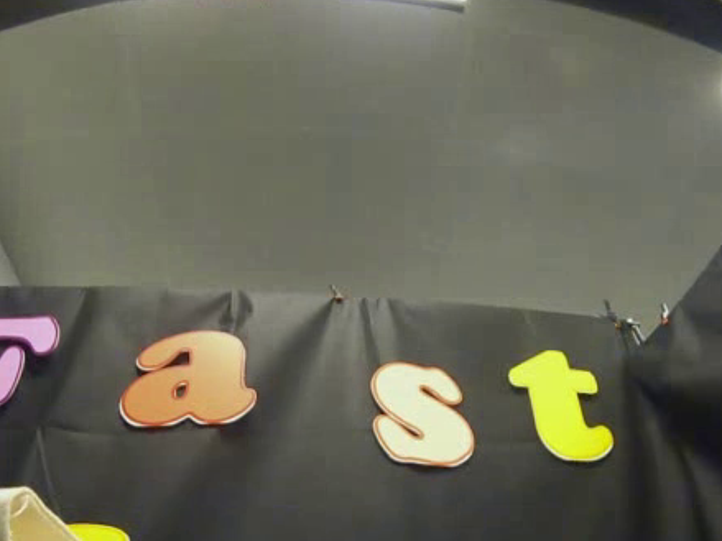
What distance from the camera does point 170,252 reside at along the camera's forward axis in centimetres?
243.4

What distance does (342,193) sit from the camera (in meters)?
2.278

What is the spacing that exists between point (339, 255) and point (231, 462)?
1.844 metres

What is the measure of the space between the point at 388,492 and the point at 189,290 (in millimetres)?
613

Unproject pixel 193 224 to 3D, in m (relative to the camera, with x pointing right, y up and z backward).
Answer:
(-0.745, 0.256, -2.336)

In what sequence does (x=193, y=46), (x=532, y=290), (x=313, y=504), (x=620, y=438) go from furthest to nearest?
(x=532, y=290) > (x=193, y=46) > (x=620, y=438) > (x=313, y=504)

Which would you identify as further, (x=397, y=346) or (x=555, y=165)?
(x=555, y=165)

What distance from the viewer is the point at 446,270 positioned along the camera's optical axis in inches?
100.72

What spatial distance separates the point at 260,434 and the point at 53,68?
6.187 feet

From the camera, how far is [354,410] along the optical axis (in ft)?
2.705

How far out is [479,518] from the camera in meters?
0.683

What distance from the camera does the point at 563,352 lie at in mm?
1046

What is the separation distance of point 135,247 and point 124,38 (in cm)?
117.1

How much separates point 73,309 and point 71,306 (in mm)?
11

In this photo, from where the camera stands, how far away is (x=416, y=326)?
1041mm

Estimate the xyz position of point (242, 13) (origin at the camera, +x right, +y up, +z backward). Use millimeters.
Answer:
(-326, 1087, -1708)

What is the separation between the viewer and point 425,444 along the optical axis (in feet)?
2.581

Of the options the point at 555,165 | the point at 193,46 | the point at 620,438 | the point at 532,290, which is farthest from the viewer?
the point at 532,290

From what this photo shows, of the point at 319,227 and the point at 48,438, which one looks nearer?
the point at 48,438

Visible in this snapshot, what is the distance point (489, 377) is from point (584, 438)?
0.220 metres

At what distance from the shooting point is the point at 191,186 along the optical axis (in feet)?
7.232

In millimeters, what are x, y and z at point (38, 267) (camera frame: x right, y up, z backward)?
(-1663, 95, -2427)

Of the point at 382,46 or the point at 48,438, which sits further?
the point at 382,46
